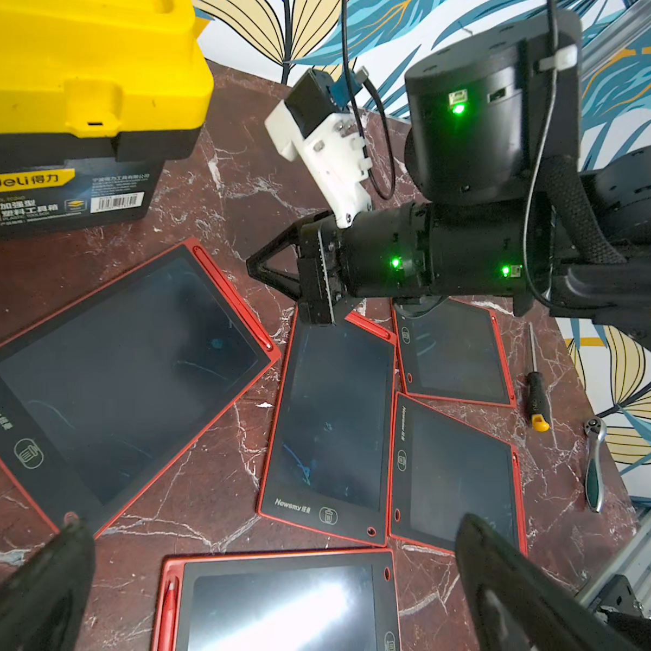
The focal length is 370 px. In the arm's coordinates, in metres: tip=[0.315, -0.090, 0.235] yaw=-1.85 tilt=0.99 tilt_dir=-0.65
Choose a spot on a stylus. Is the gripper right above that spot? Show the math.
Stylus: pixel (165, 631)
Where the gripper would land: (131, 511)
Error right in the image ≈ 0.033 m
Error up in the image ≈ -0.072 m
Image right, in the arm's axes = (cos(yaw), sin(yaw)) = (cos(-1.85), sin(-1.85)) = (-0.276, -0.961)
Image up, in the arm's axes = (-sin(yaw), cos(yaw)) = (0.961, -0.276)
Move = error right × image right + error up × image up = 0.033 × (-0.276, -0.961) + (-0.072) × (0.961, -0.276) = (-0.078, -0.012) m
Goal = tip + move = (0.315, -0.090) + (-0.078, -0.012) = (0.237, -0.102) m
Distance to move = √((-0.078)² + (-0.012)²) = 0.079 m
Lined up (within 0.02 m)? 0.079 ≥ 0.02, so no
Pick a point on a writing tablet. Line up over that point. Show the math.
Writing tablet: pixel (100, 391)
Where the gripper would land: (131, 511)
Error right in the image ≈ -0.036 m
Error up in the image ≈ 0.077 m
Image right, in the arm's axes = (cos(yaw), sin(yaw)) = (cos(-1.85), sin(-1.85)) = (-0.276, -0.961)
Image up, in the arm's axes = (-sin(yaw), cos(yaw)) = (0.961, -0.276)
Move = error right × image right + error up × image up = -0.036 × (-0.276, -0.961) + 0.077 × (0.961, -0.276) = (0.084, 0.013) m
Goal = tip + move = (0.315, -0.090) + (0.084, 0.013) = (0.399, -0.077) m
Distance to move = √(0.084² + 0.013²) = 0.085 m
Already lined up (within 0.02 m)? 0.085 ≥ 0.02, so no
